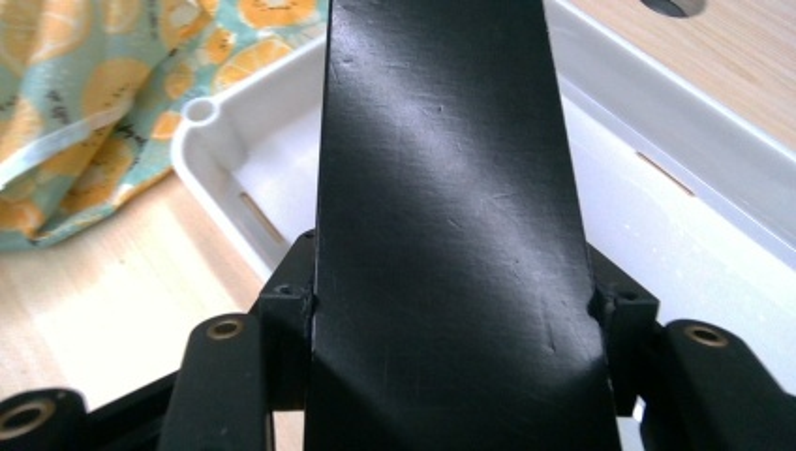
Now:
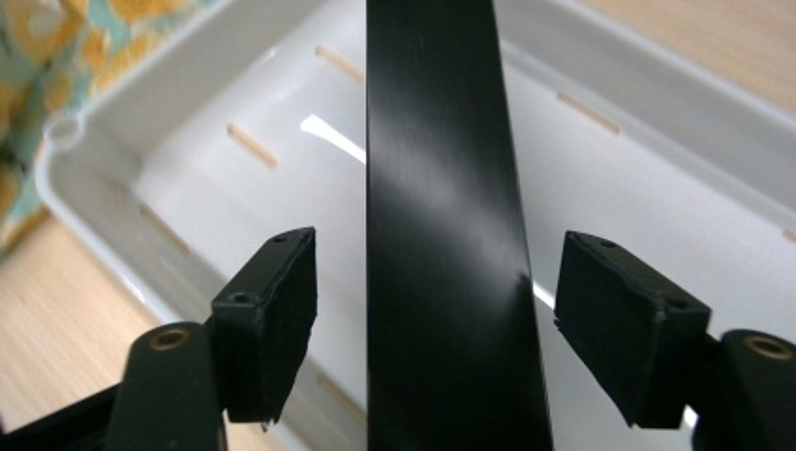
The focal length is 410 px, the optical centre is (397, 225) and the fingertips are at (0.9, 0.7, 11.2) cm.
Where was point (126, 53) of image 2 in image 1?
[252, 52]
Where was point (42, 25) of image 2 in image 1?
[180, 17]
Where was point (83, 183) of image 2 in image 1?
[202, 159]
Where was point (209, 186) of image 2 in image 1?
[305, 183]
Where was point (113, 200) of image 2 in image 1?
[218, 179]
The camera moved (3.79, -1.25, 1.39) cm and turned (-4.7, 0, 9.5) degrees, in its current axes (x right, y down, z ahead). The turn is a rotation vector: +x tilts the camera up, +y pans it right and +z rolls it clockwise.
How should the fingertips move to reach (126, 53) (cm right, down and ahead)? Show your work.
Match in image 1: (252, 52)
Lens distortion: small
With the camera's turn undone = (252, 52) rotated by (4.7, 0, -9.5) degrees = (216, 39)
Parallax in x = 216 - 126 = 90 px
Pixels from centre = 216 - 397 = -181 px
Depth = (focal length · move right - pixels from centre · move ahead) / parallax = (410 · 3.79 - (-181) · 1.39) / 90 = (1553.9 - (-251.59)) / 90 = 1805.49 / 90 = 20.1 cm
Right of the camera ≈ -13.5 cm
Down from the camera ≈ -8.5 cm
Offset = (right, down, depth) - fingertips = (-13.5, -8.5, 20.1) - (0.9, 0.7, 11.2) = (-14.4, -9.2, 8.9) cm
Between the fingers? no
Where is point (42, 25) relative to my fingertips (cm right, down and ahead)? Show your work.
Match in image 1: (180, 17)
Lens distortion: small
With the camera's turn undone = (180, 17) rotated by (4.7, 0, -9.5) degrees = (135, 14)
Parallax in x = 135 - 42 = 93 px
Pixels from centre = 135 - 397 = -262 px
Depth = (focal length · move right - pixels from centre · move ahead) / parallax = (410 · 3.79 - (-262) · 1.39) / 93 = (1553.9 - (-364.18)) / 93 = 1918.08 / 93 = 20.6 cm
Right of the camera ≈ -18.0 cm
Down from the camera ≈ -10.1 cm
Offset = (right, down, depth) - fingertips = (-18.0, -10.1, 20.6) - (0.9, 0.7, 11.2) = (-18.9, -10.8, 9.4) cm
Between the fingers? no
